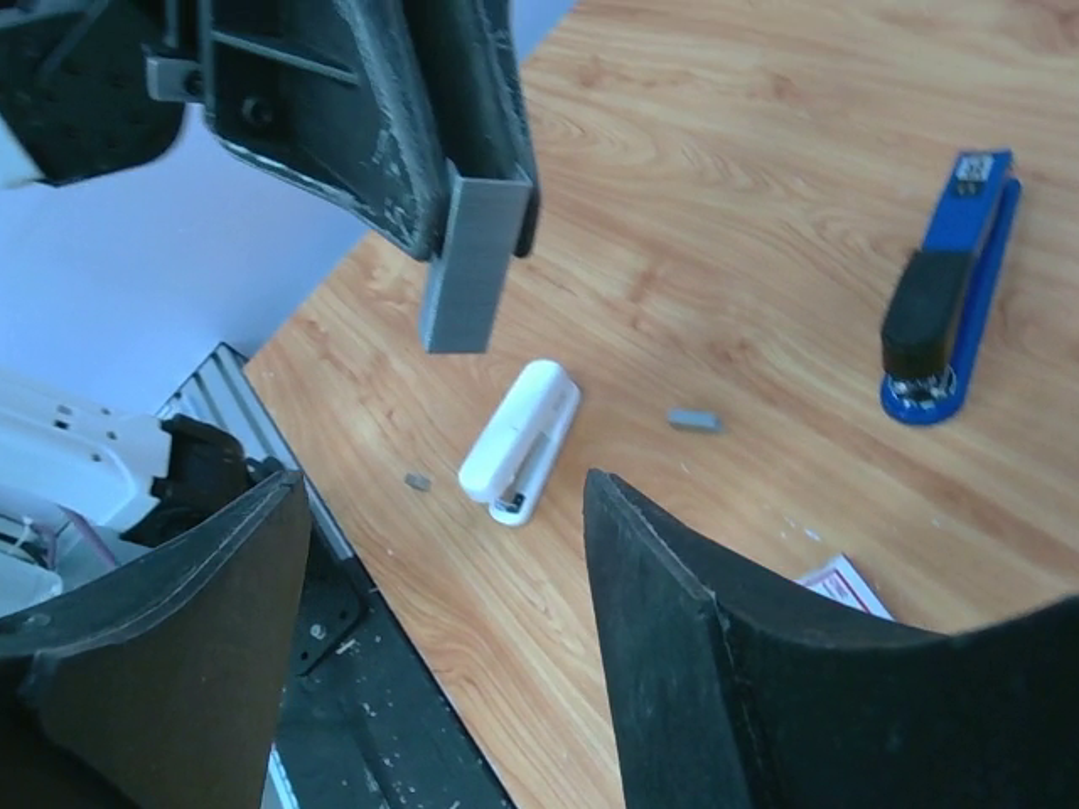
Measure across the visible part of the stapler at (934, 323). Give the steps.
Physical size: about 14.9 cm
Edges: (906, 423), (983, 153)
Size in the image = sqrt((983 - 906)^2 + (423 - 153)^2) = 281 px
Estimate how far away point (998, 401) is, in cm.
34.9
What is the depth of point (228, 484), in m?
0.483
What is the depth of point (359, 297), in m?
0.695
